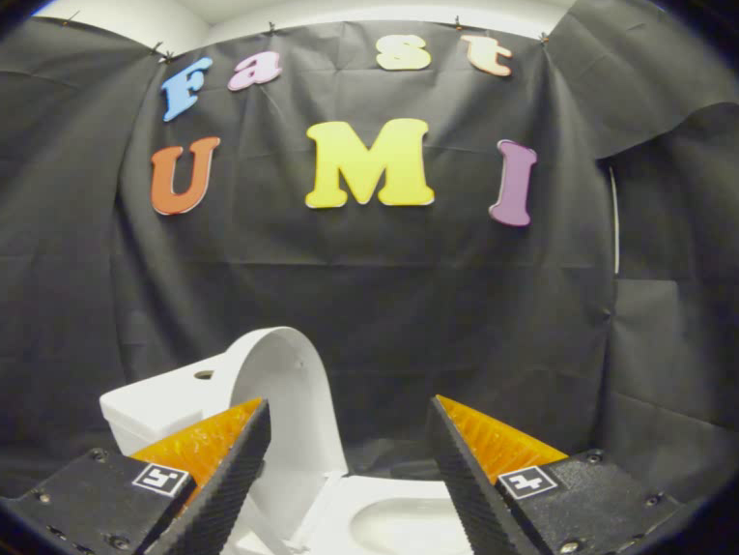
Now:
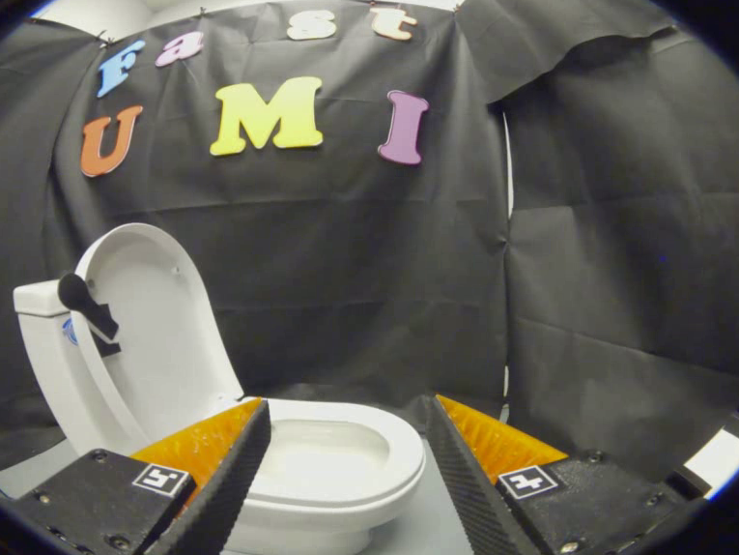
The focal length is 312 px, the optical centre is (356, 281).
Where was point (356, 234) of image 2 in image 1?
[464, 301]
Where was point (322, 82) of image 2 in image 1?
[427, 127]
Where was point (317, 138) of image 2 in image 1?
[427, 196]
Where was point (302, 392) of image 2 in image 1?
[386, 452]
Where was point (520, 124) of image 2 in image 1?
[628, 183]
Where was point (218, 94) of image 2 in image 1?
[310, 132]
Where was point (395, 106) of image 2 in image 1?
[505, 159]
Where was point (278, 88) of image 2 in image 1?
[379, 131]
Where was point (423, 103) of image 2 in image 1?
[532, 155]
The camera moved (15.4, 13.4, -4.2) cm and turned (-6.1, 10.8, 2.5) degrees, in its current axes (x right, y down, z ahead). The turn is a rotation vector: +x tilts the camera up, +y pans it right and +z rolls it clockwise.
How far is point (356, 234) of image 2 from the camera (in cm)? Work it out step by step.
Match in image 1: (464, 301)
Lens distortion: too large to triangulate
Depth ≈ 101.5 cm
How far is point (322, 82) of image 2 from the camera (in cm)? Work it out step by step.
Match in image 1: (427, 127)
Lens distortion: too large to triangulate
Depth ≈ 86.2 cm
